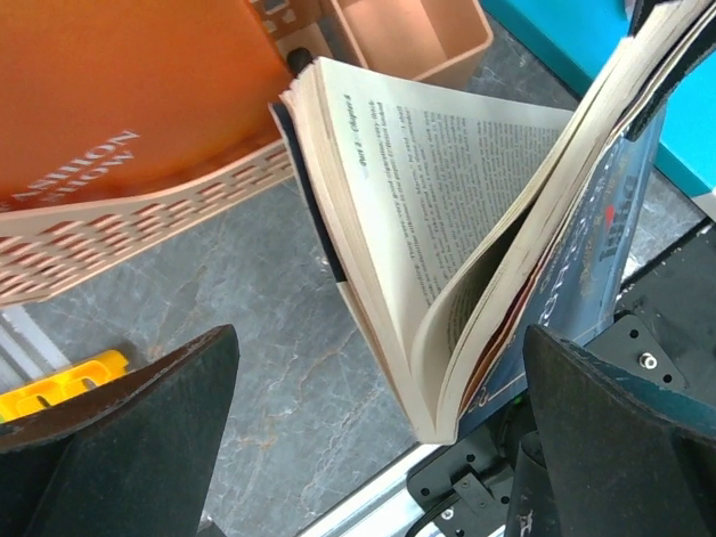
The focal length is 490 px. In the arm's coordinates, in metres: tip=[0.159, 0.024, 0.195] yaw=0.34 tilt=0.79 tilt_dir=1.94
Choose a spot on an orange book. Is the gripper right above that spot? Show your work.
Orange book: at (74, 102)
Spot straight below the gripper: (383, 319)
Gap right in the picture ≈ -0.085 m
Gap up in the picture ≈ 0.069 m
Picture right, in the arm's axes = (cos(yaw), sin(yaw)) = (cos(0.34), sin(0.34)) = (0.943, 0.333)
Picture up, in the arm's axes = (-sin(yaw), cos(yaw)) = (-0.333, 0.943)
Move = gap right · picture right + gap up · picture up = -0.085 · (0.943, 0.333) + 0.069 · (-0.333, 0.943) = (-0.103, 0.037) m
Goal = tip + move = (0.159, 0.024) + (-0.103, 0.037) = (0.056, 0.061) m
Distance to move = √((-0.103)² + 0.037²) = 0.109 m
Lined up (within 0.02 m)? 0.109 ≥ 0.02, so no
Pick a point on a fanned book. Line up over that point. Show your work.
Fanned book: at (473, 193)
Spot straight below the gripper: (383, 319)
Gap right in the picture ≈ 0.042 m
Gap up in the picture ≈ 0.050 m
Picture right, in the arm's axes = (cos(yaw), sin(yaw)) = (cos(0.34), sin(0.34)) = (0.943, 0.333)
Picture up, in the arm's axes = (-sin(yaw), cos(yaw)) = (-0.333, 0.943)
Move = gap right · picture right + gap up · picture up = 0.042 · (0.943, 0.333) + 0.050 · (-0.333, 0.943) = (0.023, 0.061) m
Goal = tip + move = (0.159, 0.024) + (0.023, 0.061) = (0.182, 0.085) m
Distance to move = √(0.023² + 0.061²) = 0.065 m
Lined up before moving (within 0.02 m)? 0.065 ≥ 0.02, so no
